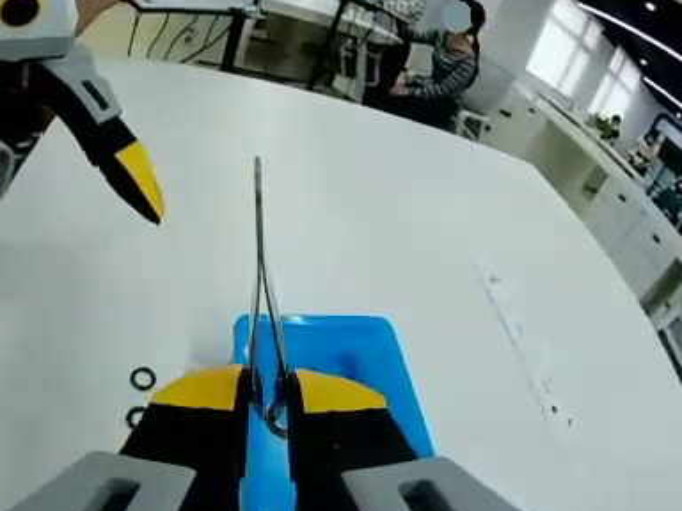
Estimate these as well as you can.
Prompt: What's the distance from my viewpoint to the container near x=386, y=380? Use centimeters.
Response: about 27.7 cm

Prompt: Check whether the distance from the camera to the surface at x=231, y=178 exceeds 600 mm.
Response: no

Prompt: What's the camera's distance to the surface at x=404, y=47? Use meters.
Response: about 2.206 m

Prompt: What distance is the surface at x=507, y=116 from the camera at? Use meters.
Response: about 3.230 m

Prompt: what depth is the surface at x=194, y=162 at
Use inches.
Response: about 16.2 in

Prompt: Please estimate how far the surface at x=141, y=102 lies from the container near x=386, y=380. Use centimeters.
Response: about 49.0 cm

